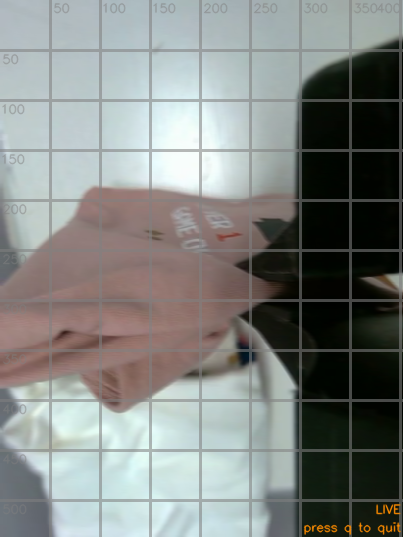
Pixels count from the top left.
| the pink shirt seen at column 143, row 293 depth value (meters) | 0.132 |
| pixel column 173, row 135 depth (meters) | 0.322 |
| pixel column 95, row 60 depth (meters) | 0.311 |
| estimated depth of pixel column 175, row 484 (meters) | 0.293 |
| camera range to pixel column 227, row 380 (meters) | 0.270 |
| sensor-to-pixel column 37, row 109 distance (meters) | 0.325 |
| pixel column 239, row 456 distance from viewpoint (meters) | 0.281 |
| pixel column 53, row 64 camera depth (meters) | 0.314 |
